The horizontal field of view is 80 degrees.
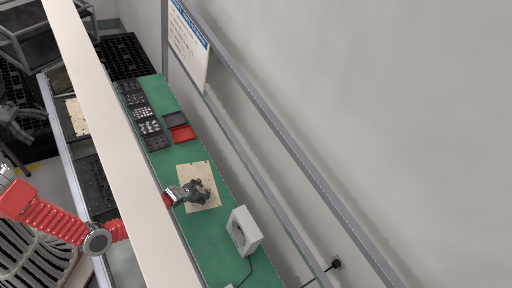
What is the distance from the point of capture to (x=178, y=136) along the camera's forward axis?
1.672m

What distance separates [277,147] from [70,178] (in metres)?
0.969

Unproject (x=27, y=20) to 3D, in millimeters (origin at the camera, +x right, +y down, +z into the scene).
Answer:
(-1275, -689, 1699)

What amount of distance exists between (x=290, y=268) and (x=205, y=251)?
0.525 meters

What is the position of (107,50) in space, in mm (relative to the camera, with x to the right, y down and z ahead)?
(-1322, -832, 2710)

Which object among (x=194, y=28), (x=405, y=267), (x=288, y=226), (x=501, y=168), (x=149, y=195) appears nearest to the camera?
(x=149, y=195)

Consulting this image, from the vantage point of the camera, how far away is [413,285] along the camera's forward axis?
937mm

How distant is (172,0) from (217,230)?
1103 mm

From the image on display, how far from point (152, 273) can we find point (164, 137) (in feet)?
4.113

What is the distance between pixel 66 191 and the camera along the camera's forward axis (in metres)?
2.156

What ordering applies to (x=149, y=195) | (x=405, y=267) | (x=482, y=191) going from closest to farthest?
1. (x=149, y=195)
2. (x=482, y=191)
3. (x=405, y=267)

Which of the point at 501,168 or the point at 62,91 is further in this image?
the point at 62,91

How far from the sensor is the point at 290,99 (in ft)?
3.875

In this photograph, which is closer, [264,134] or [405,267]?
[405,267]

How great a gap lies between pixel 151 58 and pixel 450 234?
257.9 cm

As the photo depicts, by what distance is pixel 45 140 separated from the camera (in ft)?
7.158

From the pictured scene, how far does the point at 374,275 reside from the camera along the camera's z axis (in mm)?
1074

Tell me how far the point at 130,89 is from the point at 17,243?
0.942 m

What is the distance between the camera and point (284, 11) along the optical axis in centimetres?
106.2

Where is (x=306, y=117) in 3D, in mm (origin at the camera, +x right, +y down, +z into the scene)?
(188, -98, 1132)

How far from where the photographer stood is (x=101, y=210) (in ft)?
4.435

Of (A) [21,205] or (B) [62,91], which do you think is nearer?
(A) [21,205]

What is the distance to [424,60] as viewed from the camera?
2.326 ft
